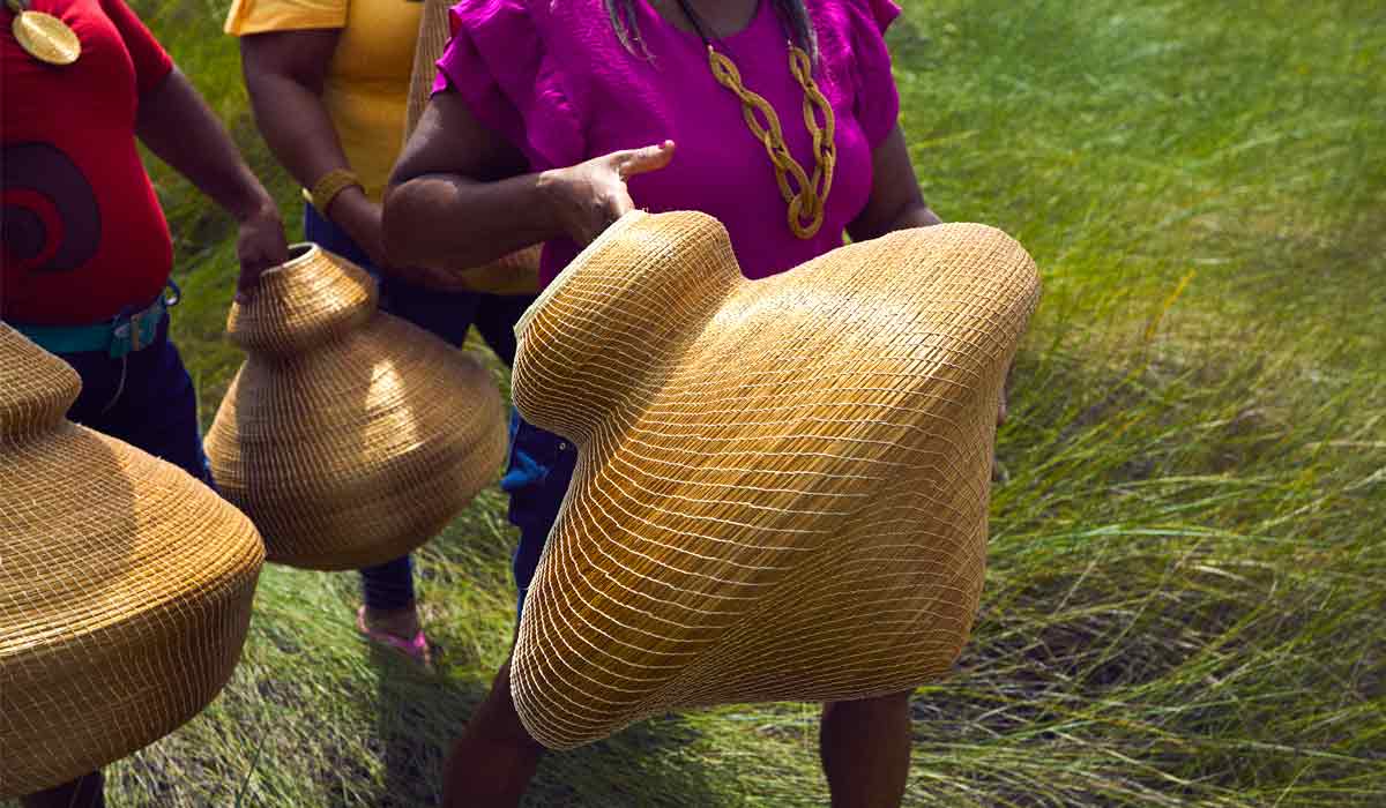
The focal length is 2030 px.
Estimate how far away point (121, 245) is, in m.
2.677
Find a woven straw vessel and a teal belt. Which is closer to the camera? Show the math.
Woven straw vessel: at (761, 468), depth ≈ 190.6 cm
Teal belt: at (105, 331), depth ≈ 271.4 cm
Comparison: 190.6 < 271.4
Closer to the camera: woven straw vessel
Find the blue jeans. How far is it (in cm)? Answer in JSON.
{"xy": [429, 319], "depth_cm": 308.6}
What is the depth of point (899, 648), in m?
2.060
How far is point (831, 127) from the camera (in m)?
2.331
